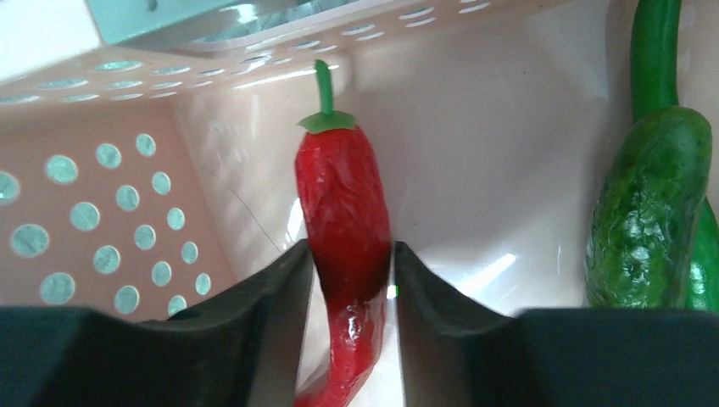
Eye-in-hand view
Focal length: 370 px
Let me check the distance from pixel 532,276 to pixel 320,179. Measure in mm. About 94 mm apart.
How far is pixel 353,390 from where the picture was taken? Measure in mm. Maybe 150 mm.
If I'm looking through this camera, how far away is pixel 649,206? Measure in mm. It's 96 mm away.
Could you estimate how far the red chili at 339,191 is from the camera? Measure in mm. About 115 mm.
